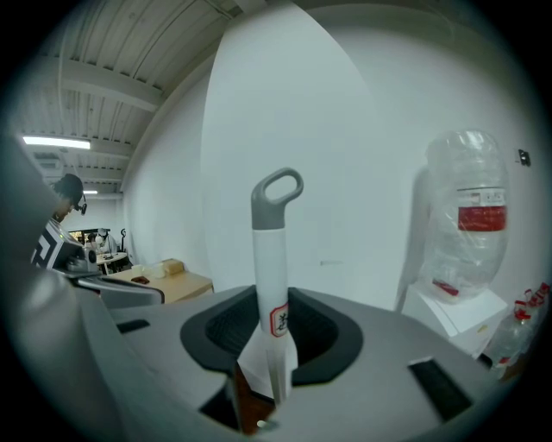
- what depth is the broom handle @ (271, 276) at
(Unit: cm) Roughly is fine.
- I'd estimate 8 centimetres.
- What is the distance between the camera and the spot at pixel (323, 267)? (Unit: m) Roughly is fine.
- 0.26 metres from the camera.
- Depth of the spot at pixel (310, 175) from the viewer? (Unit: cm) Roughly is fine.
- That's 26 centimetres.
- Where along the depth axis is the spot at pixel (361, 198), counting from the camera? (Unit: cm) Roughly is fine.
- 22 centimetres or so.
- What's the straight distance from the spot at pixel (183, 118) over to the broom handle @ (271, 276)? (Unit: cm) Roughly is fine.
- Close to 160 centimetres.
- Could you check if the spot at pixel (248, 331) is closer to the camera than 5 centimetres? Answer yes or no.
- No.
